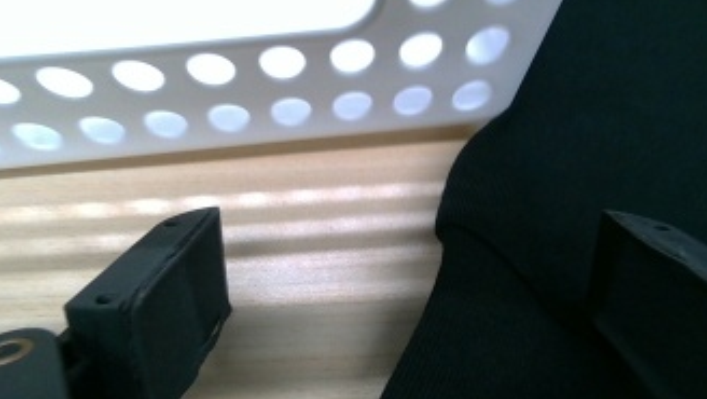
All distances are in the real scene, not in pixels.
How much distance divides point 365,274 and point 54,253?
0.073m

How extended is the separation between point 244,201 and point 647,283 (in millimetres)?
89

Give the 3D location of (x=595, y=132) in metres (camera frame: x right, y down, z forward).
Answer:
(0.065, -0.018, 0.124)

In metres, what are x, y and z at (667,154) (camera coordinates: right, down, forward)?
(0.083, -0.012, 0.121)

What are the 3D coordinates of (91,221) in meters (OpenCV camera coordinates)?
(-0.064, 0.005, 0.116)

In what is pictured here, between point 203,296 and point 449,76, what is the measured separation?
7.1cm

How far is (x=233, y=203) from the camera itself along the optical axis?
11.9 cm

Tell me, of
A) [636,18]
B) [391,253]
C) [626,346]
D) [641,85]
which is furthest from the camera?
[636,18]

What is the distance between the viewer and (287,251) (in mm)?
113

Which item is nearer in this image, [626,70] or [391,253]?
[391,253]

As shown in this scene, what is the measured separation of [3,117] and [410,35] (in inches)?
3.46

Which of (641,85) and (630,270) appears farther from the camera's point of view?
(641,85)

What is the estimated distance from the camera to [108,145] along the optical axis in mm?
114

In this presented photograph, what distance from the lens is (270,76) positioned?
0.331 feet

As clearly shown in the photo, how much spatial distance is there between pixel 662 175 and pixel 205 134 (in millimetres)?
115

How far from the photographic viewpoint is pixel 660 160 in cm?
11.9

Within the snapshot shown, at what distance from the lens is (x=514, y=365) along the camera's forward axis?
87 millimetres

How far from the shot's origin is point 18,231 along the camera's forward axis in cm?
11.3

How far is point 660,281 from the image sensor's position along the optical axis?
74mm

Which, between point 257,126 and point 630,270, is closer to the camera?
point 630,270

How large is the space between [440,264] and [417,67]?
0.143 feet

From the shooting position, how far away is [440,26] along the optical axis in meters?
0.095

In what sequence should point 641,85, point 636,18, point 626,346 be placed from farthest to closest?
point 636,18, point 641,85, point 626,346
